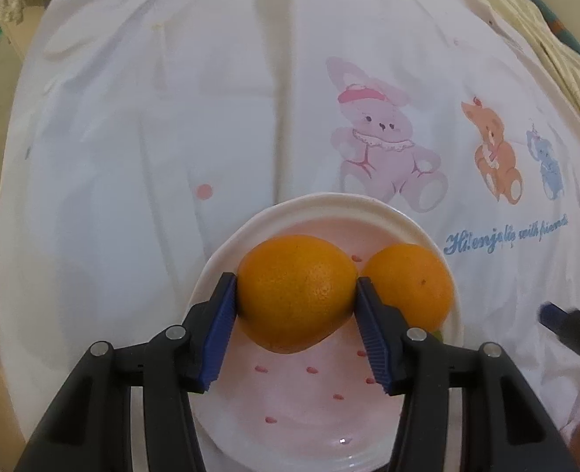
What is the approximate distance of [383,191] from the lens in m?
0.20

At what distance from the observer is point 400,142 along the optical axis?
215 millimetres

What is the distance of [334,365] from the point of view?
0.17m

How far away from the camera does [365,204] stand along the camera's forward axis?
0.579ft

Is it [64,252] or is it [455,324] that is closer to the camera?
[64,252]

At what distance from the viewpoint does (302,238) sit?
11.9 centimetres

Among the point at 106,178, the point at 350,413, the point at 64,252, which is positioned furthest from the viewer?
the point at 350,413

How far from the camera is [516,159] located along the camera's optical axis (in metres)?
0.25

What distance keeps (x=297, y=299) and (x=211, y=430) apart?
99 millimetres

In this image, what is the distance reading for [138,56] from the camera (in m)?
0.16

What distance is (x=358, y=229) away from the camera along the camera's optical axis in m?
0.18

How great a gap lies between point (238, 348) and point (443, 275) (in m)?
0.14

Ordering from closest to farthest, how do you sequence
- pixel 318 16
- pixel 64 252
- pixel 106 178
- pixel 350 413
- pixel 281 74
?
pixel 64 252 → pixel 106 178 → pixel 350 413 → pixel 281 74 → pixel 318 16

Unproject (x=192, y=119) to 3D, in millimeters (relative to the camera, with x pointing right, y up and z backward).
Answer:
(-69, 81, -170)

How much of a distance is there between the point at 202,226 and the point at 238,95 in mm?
104

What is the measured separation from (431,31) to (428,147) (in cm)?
23.2

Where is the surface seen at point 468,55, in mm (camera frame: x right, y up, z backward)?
(277, 272, -279)

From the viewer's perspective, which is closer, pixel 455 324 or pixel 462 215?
pixel 455 324

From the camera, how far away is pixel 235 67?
18.7 centimetres

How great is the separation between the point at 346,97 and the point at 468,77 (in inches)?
8.67

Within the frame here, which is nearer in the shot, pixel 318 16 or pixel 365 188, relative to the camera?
pixel 365 188

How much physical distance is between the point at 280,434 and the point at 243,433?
2.8 centimetres

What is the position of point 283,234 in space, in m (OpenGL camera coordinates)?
(-0.004, 0.001, -0.161)
